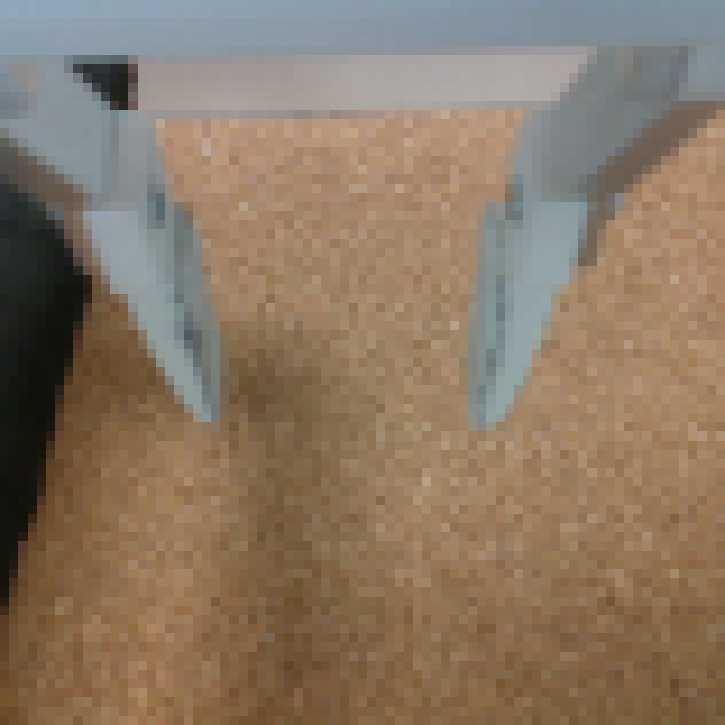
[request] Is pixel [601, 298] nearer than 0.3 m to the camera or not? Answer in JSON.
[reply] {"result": false}
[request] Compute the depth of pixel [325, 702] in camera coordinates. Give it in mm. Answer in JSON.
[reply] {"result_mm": 306}
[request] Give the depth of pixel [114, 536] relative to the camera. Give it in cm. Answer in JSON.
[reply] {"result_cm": 34.3}
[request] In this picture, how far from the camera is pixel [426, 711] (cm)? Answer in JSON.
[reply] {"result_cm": 30.3}
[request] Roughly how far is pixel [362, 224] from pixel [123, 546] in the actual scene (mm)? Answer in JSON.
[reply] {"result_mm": 176}
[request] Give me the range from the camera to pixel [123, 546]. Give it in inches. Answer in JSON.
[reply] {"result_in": 13.4}
